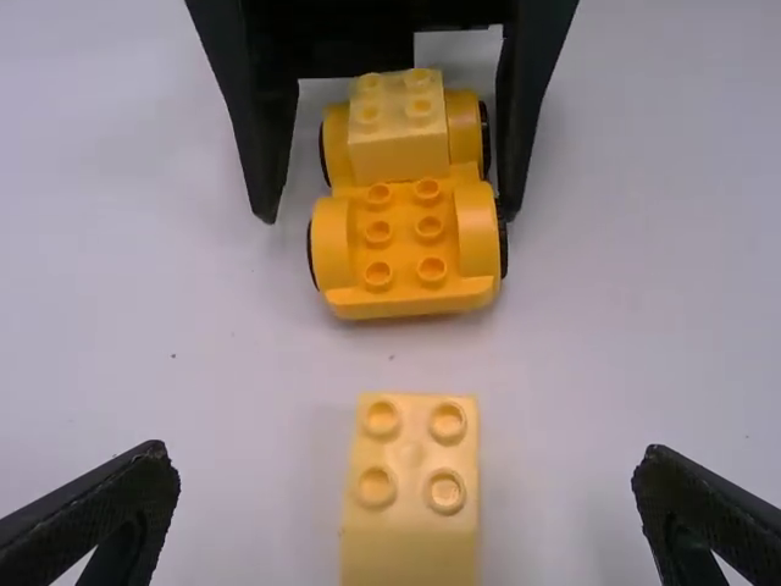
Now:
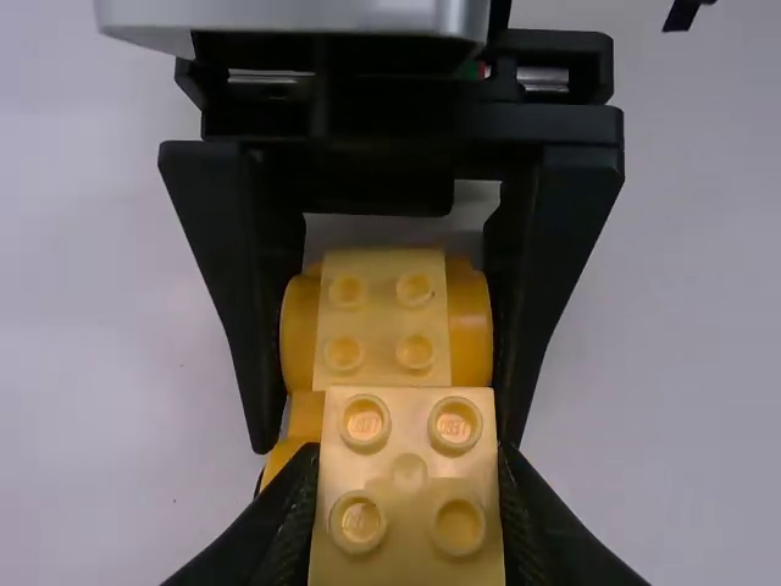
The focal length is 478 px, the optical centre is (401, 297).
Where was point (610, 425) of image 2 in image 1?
[606, 209]
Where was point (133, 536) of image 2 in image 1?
[227, 301]
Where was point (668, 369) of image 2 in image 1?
[655, 170]
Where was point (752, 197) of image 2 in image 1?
[732, 49]
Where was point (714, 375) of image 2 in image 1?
[695, 171]
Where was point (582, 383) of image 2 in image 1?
[582, 184]
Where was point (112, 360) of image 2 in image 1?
[204, 198]
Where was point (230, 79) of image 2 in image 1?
out of view
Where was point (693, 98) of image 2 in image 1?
out of view
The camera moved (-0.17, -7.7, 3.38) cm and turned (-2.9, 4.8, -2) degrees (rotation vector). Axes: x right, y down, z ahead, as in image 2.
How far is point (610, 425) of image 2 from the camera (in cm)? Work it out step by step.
In image 1: (606, 209)
Lens distortion: small
Corrected for the turn = (606, 209) rotated by (2.9, -4.8, 2) degrees = (565, 193)
Disparity in y = 193 - 425 = -232 px
Pixels from centre = 193 - 297 = -104 px
Depth = (focal length · move down - pixels from centre · move ahead) / disparity = (478 · (-7.7) - (-104) · 3.38) / (-232) = (-3680.6 - (-351.52)) / (-232) = -3329.08 / (-232) = 14.3 cm
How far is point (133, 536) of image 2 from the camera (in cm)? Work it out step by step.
In image 1: (227, 301)
Lens distortion: small
Corrected for the turn = (227, 301) rotated by (2.9, -4.8, 2) degrees = (180, 269)
Disparity in y = 269 - 536 = -267 px
Pixels from centre = 269 - 297 = -28 px
Depth = (focal length · move down - pixels from centre · move ahead) / disparity = (478 · (-7.7) - (-28) · 3.38) / (-267) = (-3680.6 - (-94.64)) / (-267) = -3585.96 / (-267) = 13.4 cm
